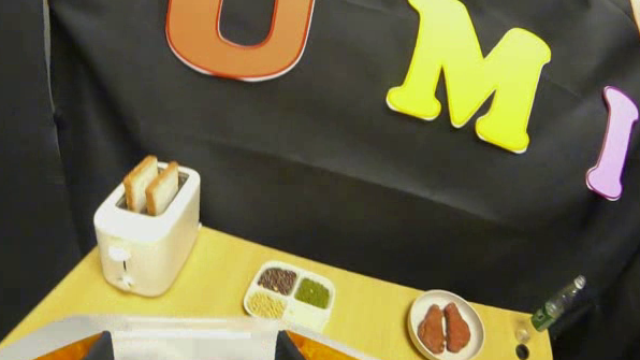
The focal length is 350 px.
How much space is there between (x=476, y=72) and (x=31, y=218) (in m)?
1.04

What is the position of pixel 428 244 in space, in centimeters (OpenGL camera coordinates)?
(26.3, -16.1, -76.6)

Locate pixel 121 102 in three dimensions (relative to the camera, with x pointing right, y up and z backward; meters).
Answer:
(-0.387, 0.187, -0.591)

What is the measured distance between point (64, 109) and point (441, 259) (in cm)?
96.4

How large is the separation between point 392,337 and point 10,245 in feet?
2.88

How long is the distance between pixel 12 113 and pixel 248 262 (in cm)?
60.1

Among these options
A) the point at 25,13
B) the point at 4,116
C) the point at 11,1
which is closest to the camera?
the point at 11,1

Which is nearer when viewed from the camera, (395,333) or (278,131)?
(395,333)

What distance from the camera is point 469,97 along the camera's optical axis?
0.61 metres

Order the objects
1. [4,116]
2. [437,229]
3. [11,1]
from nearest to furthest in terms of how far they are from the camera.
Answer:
[11,1] < [4,116] < [437,229]

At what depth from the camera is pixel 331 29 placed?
0.56 m

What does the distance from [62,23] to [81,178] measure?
0.43 metres

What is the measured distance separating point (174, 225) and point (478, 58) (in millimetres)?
636

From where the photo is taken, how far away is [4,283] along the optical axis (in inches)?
21.76

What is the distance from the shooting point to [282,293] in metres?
0.57

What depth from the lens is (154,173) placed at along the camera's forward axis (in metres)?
0.49

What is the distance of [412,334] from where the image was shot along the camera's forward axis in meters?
0.55

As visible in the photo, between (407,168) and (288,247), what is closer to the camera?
(407,168)

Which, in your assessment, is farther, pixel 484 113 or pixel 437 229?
pixel 437 229

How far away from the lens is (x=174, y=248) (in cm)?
48.1

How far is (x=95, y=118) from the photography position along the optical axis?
614mm

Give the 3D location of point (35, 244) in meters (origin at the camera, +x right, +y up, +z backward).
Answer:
(-0.700, -0.185, -0.627)

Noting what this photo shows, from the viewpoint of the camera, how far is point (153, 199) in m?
0.44
